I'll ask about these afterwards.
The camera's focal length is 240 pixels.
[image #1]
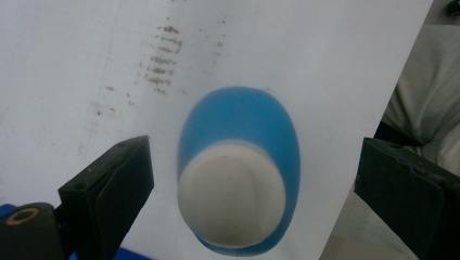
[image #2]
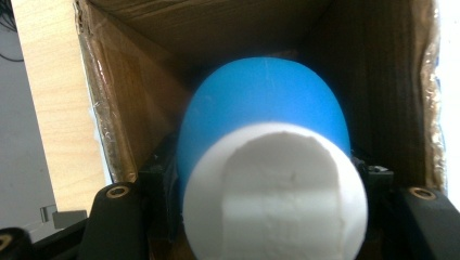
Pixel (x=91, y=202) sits 28.2 cm from the camera.
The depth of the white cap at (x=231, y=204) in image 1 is 6.7 cm.
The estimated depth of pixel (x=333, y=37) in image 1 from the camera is 23.8 cm.
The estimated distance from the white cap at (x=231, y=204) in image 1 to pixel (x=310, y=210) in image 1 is 22.6 cm.
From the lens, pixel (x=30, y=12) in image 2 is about 27.0 cm away.
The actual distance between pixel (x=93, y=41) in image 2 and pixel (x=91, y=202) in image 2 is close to 27.0 cm.
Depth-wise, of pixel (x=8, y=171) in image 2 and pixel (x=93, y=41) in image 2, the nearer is pixel (x=93, y=41) in image 2.
